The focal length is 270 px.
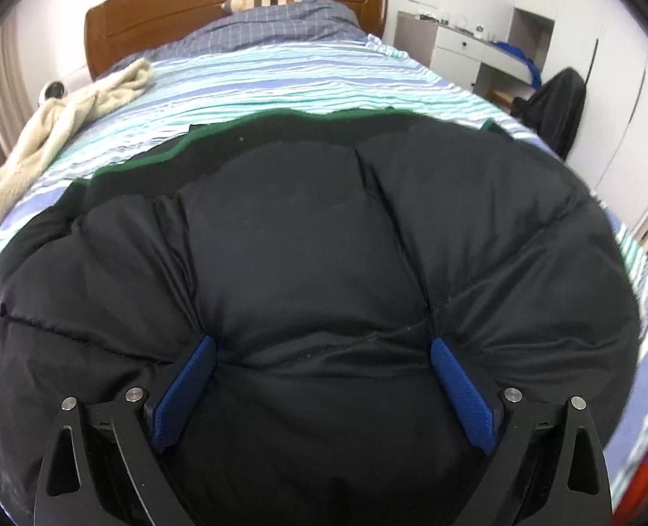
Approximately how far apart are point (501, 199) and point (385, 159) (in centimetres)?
6.9

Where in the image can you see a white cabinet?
(468, 43)

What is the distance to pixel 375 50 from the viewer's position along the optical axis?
0.854 meters

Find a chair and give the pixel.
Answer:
(559,103)

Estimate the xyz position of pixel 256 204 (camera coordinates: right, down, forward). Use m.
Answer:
(-0.034, -0.029, 0.128)

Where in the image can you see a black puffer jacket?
[303,259]

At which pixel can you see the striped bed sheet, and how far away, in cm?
(281, 86), 44.1 cm

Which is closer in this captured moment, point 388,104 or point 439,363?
point 439,363

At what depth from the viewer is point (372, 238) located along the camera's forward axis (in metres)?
0.125

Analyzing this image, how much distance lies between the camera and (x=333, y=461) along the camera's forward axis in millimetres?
85

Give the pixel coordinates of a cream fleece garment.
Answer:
(64, 116)

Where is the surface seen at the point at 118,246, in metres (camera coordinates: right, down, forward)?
(-0.109, -0.009, 0.111)

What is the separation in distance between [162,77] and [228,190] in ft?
2.900

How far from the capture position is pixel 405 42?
126.8 cm

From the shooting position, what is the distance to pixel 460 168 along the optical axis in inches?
5.08

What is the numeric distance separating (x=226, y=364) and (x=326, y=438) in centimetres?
5.8

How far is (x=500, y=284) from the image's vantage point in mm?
108

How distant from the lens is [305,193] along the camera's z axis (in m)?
0.131

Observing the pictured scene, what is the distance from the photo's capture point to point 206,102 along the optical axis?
385mm

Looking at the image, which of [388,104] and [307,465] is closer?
[307,465]

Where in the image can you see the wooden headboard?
(172, 21)

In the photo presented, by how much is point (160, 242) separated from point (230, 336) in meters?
0.061

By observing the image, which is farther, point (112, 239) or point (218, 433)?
point (112, 239)
